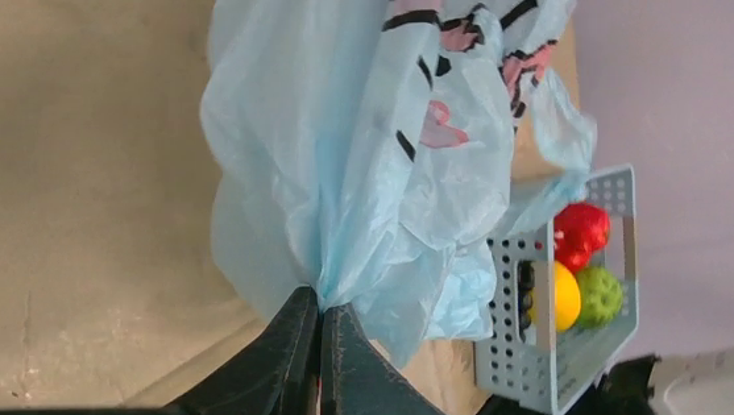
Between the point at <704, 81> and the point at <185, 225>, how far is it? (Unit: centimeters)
About 69.8 cm.
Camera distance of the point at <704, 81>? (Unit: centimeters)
Its depth is about 72.4 cm.
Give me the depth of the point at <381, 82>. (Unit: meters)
Close to 0.141 m.
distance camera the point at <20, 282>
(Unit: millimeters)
Depth: 232 mm.
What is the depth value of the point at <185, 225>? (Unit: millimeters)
295 mm.
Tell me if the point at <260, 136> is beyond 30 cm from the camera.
nope
